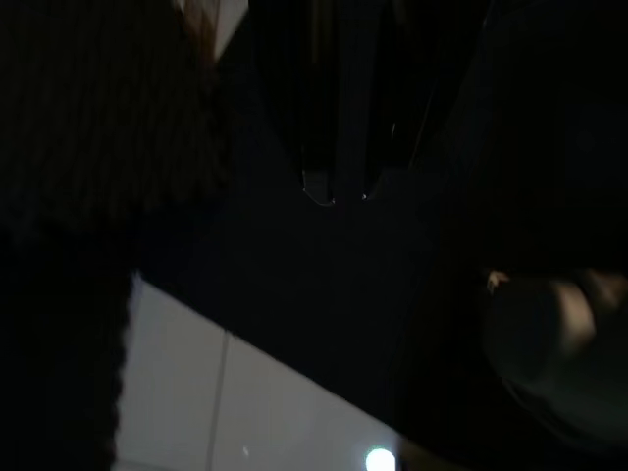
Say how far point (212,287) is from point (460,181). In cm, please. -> 38.3 cm
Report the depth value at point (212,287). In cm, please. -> 58.2 cm
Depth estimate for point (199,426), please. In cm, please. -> 55.4 cm
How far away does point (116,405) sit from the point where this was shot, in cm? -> 57.7 cm
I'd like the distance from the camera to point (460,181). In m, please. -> 0.525 m
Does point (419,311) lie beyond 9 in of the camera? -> Yes
